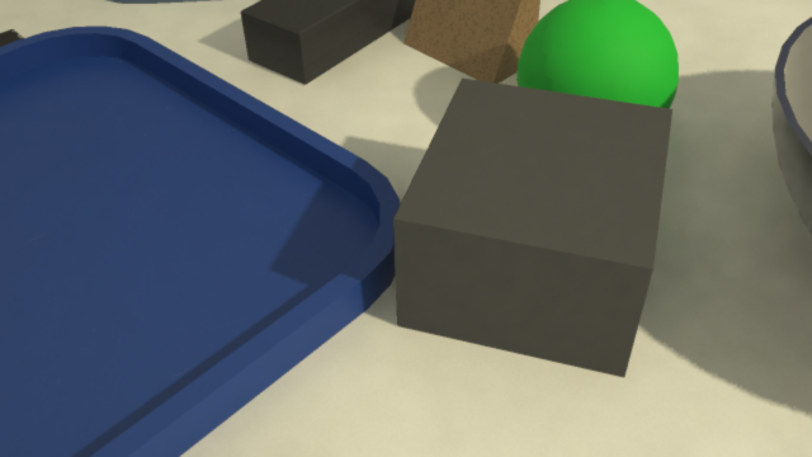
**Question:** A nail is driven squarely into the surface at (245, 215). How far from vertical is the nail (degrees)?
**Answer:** 0°.

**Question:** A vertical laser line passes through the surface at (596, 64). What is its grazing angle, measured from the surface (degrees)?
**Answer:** 40°.

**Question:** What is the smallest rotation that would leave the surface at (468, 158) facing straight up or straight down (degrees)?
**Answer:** 0°.

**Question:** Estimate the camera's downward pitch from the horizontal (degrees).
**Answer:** 42°.

